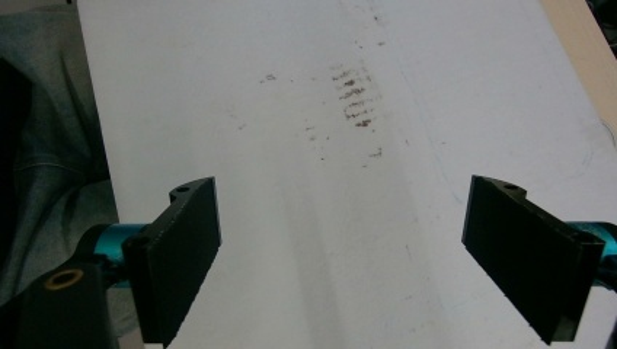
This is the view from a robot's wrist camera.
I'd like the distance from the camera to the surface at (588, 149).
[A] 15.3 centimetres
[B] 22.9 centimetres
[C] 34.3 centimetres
C
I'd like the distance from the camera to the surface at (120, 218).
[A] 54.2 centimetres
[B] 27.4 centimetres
B
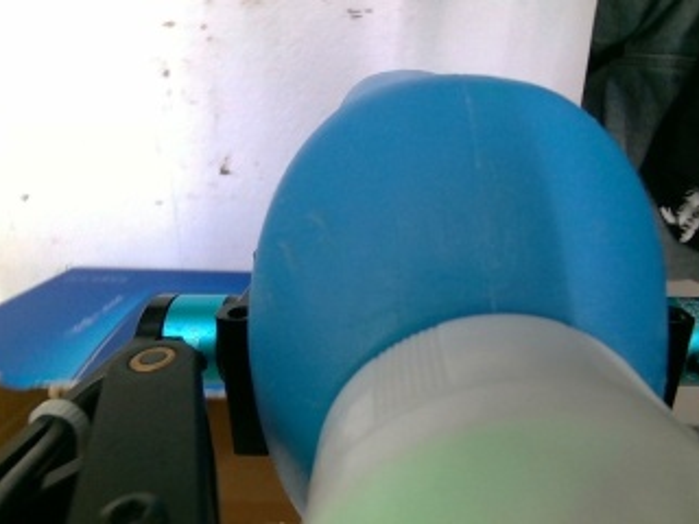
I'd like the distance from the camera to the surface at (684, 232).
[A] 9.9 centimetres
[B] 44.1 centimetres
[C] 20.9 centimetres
B
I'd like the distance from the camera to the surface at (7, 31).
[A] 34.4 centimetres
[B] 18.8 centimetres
A
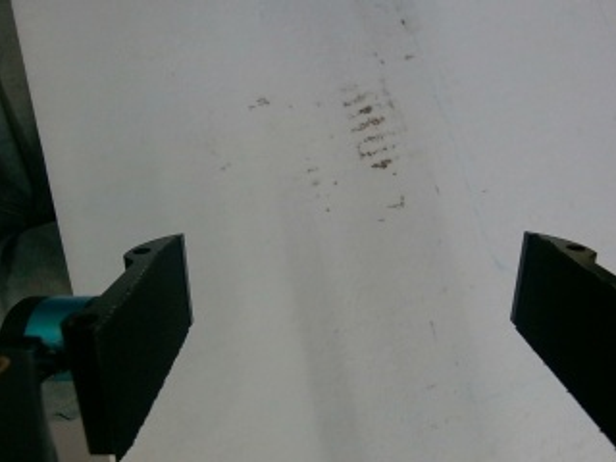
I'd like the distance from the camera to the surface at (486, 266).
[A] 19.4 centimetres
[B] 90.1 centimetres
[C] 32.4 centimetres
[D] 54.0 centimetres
C
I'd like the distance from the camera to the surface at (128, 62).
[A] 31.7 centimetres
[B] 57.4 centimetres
A
